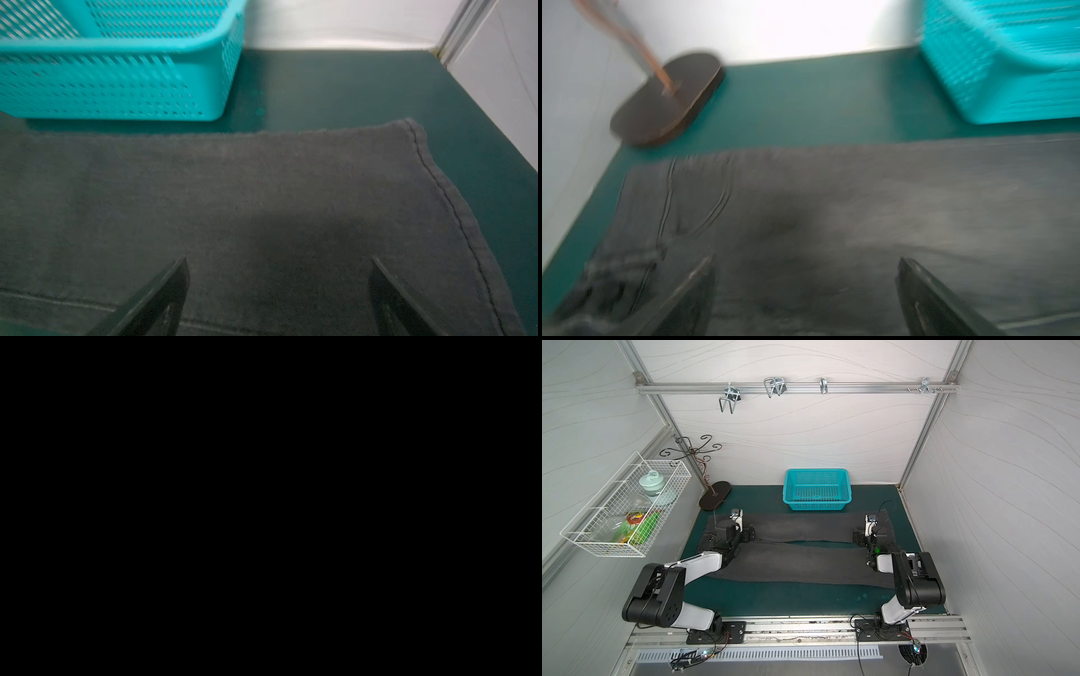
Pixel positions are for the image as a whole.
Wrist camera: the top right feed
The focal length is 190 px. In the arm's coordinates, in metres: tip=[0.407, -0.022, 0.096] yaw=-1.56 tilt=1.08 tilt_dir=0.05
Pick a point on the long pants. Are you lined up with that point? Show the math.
Long pants: pixel (832, 218)
Going straight down, the gripper lands at: (817, 285)
Error right in the image ≈ 0.019 m
Error up in the image ≈ 0.057 m
Image right, in the arm's axes = (cos(yaw), sin(yaw)) = (cos(-1.56), sin(-1.56)) = (0.011, -1.000)
Image up, in the arm's axes = (-sin(yaw), cos(yaw)) = (1.000, 0.011)
Move = error right × image right + error up × image up = 0.019 × (0.011, -1.000) + 0.057 × (1.000, 0.011) = (0.057, -0.018) m
Target = tip + move = (0.407, -0.022) + (0.057, -0.018) = (0.464, -0.040) m
Length of the move = √(0.057² + (-0.018)²) = 0.060 m
Lined up (within 0.02 m)? 0.060 ≥ 0.02, so no
